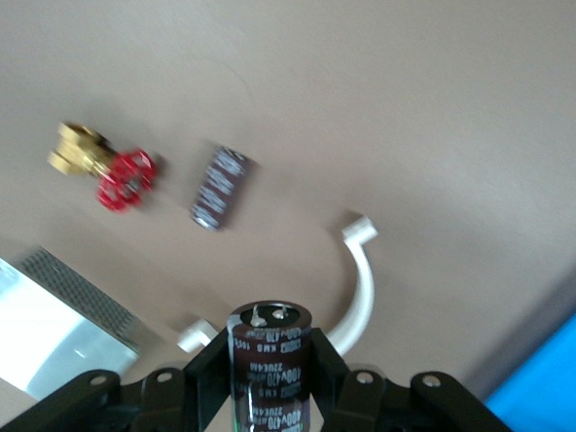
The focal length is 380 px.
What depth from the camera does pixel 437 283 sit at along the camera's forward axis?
1.125 ft

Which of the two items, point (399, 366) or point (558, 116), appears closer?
point (558, 116)

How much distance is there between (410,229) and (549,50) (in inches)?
6.92

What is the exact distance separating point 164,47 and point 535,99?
29.6cm

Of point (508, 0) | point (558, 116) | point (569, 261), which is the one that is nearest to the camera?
point (508, 0)

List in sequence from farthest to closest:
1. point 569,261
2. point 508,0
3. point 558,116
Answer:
point 569,261 > point 558,116 > point 508,0

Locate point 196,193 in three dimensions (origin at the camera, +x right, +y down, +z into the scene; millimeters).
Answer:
(-77, -19, 319)

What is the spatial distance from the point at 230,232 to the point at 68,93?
6.56 inches

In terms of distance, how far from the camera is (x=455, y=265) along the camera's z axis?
33.8 centimetres

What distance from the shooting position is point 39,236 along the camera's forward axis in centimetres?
32.9

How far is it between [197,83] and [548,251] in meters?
0.338

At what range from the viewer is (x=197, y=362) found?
0.121m

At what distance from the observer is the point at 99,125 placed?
30.3 cm

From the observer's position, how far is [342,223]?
1.071 ft

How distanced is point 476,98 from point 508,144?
0.158ft

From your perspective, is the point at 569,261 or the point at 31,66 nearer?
the point at 31,66

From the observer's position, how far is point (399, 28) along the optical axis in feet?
0.928

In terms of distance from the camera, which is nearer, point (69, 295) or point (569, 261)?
point (69, 295)

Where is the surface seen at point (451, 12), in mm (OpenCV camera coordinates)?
(124, -154, 280)

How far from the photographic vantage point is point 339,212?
0.324 metres

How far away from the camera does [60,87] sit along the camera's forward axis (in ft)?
0.966

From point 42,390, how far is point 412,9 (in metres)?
0.436

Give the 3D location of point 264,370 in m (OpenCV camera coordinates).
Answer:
(-0.008, 0.049, 0.120)
